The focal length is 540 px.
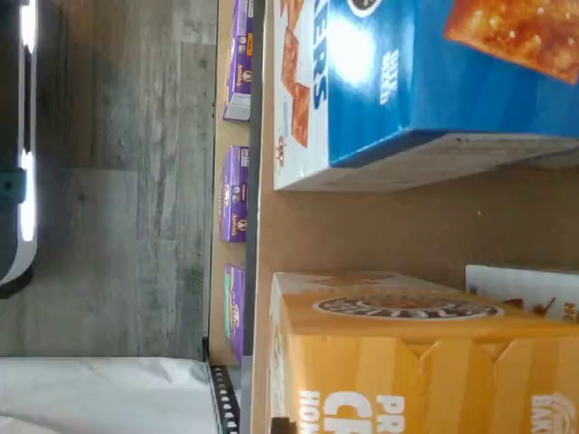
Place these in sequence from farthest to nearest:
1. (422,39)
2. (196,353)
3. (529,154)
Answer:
1. (196,353)
2. (529,154)
3. (422,39)

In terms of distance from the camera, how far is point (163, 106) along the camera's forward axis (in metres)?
1.032

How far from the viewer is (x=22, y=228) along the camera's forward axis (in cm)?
68.3

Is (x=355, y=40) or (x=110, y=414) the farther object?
(x=110, y=414)

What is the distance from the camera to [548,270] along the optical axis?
0.289 m

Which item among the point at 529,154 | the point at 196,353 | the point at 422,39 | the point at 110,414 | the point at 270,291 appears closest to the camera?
the point at 422,39

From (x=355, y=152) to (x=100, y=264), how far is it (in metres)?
0.917

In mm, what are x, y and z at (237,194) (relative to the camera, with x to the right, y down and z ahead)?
(-86, -46, 782)

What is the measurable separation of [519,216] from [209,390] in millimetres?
713

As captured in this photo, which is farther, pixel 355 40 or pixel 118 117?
pixel 118 117

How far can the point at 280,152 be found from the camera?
30.8 cm

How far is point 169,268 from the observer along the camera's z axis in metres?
1.028

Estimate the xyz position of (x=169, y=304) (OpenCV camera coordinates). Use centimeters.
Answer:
(-24.0, 14.5, 102.7)

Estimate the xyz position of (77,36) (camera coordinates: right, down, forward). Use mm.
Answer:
(-402, -347, 1004)

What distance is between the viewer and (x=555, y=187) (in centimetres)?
37.4

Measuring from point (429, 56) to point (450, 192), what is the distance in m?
0.241

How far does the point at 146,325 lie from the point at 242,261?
22.2 centimetres

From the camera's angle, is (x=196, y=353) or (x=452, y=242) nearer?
(x=452, y=242)

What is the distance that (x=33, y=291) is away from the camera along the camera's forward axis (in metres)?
0.979

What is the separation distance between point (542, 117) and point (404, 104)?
0.032 meters

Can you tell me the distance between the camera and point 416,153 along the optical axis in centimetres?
16.8

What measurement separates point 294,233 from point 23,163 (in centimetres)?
49.9

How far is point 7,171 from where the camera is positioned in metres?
0.652
